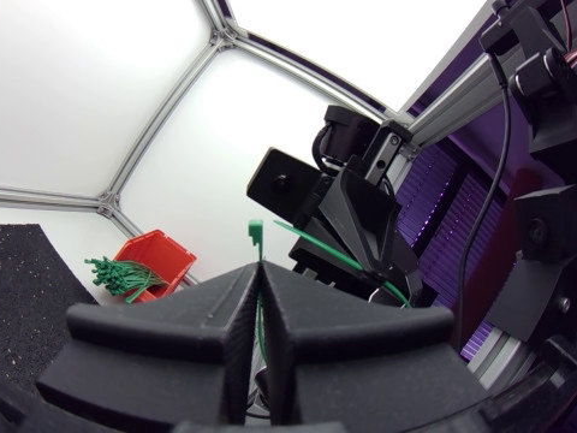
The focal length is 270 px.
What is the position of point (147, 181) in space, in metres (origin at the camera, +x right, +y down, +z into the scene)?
(-0.476, -0.116, 0.829)

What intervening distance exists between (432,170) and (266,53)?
2290mm

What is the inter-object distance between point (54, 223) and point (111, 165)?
0.309m

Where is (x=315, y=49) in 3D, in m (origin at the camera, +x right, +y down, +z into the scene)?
(0.087, -0.460, 0.657)

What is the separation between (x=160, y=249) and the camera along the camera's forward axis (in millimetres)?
695

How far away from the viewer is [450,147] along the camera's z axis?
2.405 m

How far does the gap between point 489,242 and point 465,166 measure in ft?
2.664

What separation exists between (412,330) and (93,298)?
1.908 feet

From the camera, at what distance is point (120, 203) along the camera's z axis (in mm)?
833

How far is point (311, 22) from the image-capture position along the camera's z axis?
54.9cm

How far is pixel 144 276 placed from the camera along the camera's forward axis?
0.562m

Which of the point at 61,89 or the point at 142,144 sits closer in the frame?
the point at 61,89

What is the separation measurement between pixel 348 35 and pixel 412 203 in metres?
2.275

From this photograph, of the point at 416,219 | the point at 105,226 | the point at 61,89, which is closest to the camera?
the point at 61,89

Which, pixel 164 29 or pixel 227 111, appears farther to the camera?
pixel 227 111

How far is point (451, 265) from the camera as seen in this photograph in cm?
239.4

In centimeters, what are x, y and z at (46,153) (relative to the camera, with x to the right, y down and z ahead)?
(-62.1, -15.2, 48.2)

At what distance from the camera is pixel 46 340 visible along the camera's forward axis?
10.07 inches

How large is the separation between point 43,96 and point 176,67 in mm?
464

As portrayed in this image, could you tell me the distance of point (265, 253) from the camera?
812 mm

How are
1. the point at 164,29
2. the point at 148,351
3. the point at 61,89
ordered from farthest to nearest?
1. the point at 164,29
2. the point at 61,89
3. the point at 148,351

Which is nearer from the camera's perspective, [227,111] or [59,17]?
[59,17]

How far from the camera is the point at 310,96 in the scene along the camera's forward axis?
80.5 cm
